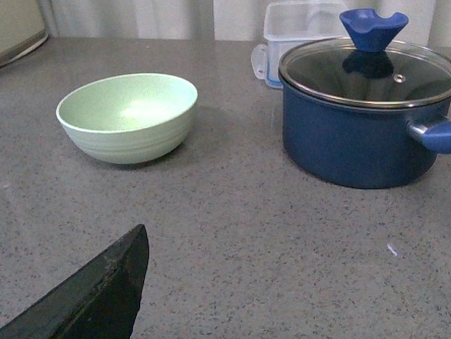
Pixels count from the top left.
**Question:** What's the approach distance from the fingertips to the green bowl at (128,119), in millimeters? A rough figure will do. Leave out the unit.
**Answer:** 322

**Question:** Does the green bowl appear on the left or right relative to the tool tip?
**Answer:** left

